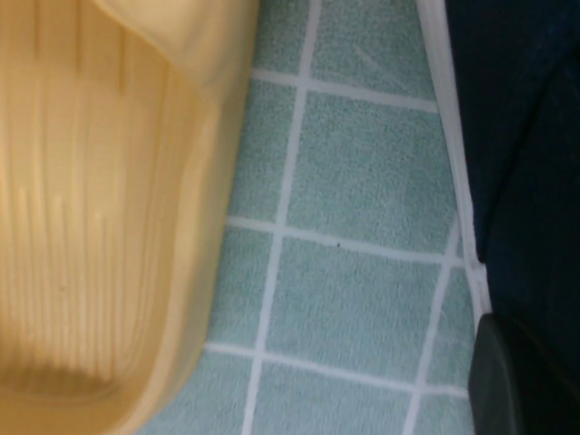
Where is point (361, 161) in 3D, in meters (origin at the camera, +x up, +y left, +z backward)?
(0.014, -0.018, -0.140)

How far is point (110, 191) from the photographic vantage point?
0.134 meters

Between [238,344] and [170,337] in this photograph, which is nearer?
[170,337]

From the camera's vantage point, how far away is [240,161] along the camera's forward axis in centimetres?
14.3

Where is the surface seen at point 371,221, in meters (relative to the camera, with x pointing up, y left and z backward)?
(-0.001, -0.022, -0.144)

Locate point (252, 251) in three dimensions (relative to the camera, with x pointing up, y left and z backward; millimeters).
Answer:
(-9, 10, -149)

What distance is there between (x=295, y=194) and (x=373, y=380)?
59 mm

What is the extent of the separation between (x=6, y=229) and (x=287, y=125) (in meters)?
0.074

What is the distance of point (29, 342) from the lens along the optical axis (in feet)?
0.480

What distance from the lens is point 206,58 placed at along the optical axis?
9.8cm

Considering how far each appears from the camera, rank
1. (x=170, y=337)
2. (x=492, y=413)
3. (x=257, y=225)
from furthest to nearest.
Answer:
1. (x=257, y=225)
2. (x=170, y=337)
3. (x=492, y=413)

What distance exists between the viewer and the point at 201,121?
112mm

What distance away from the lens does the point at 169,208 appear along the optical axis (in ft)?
0.425

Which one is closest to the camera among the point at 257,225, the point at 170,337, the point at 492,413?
the point at 492,413

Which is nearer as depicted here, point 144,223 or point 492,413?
point 492,413

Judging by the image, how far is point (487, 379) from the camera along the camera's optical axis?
104 millimetres

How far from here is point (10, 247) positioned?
5.48 inches

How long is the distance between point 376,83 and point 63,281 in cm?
9.3

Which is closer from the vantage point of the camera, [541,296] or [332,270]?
[541,296]

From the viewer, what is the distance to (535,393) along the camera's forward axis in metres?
0.087

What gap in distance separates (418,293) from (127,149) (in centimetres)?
8.4

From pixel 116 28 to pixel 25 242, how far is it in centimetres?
5.7
